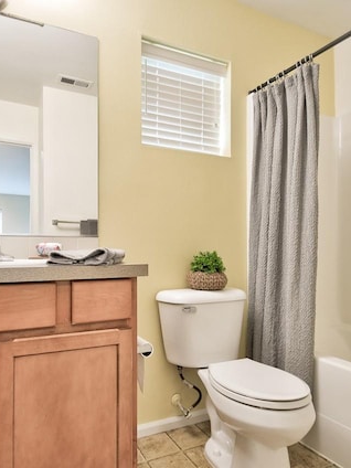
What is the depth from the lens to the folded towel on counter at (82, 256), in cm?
101.0
